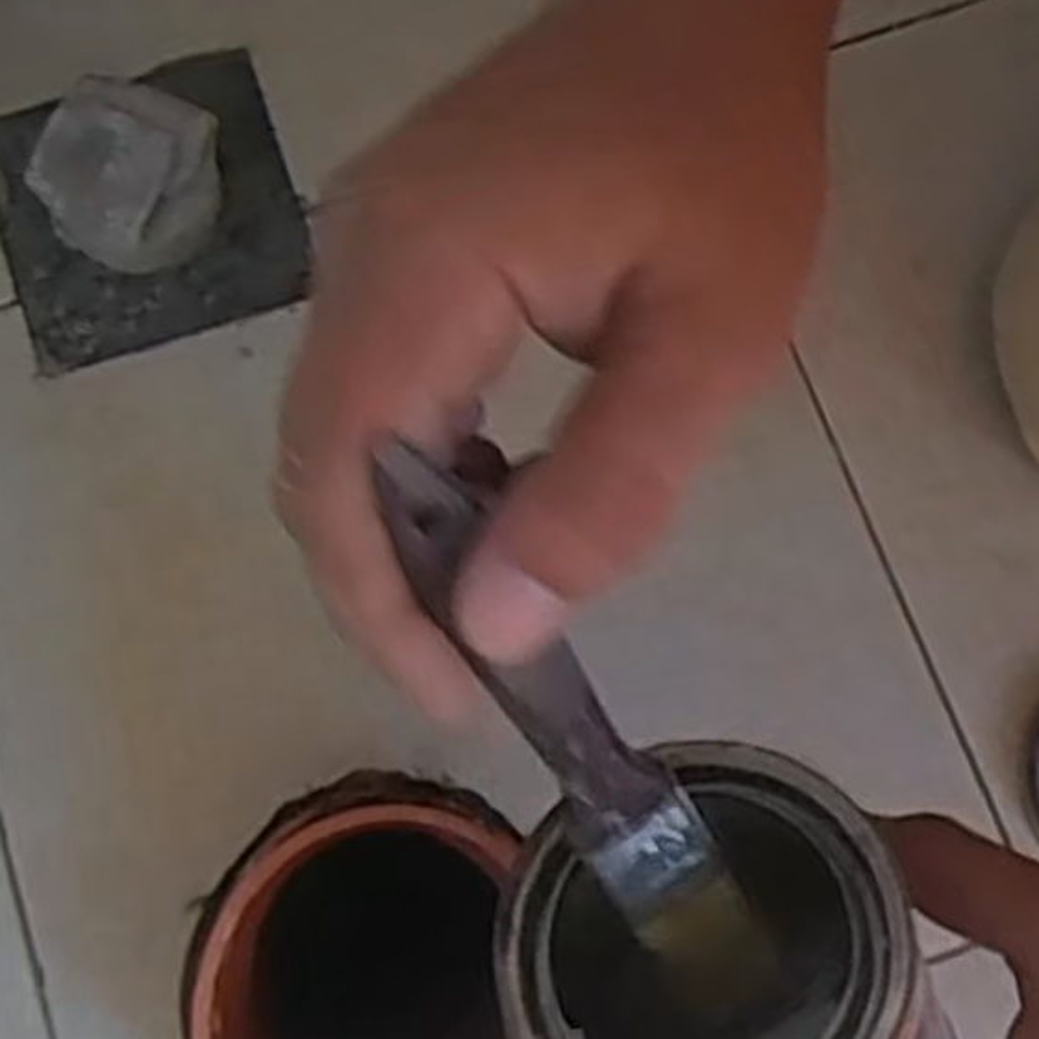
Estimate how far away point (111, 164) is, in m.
0.429
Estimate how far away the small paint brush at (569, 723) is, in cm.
25.6
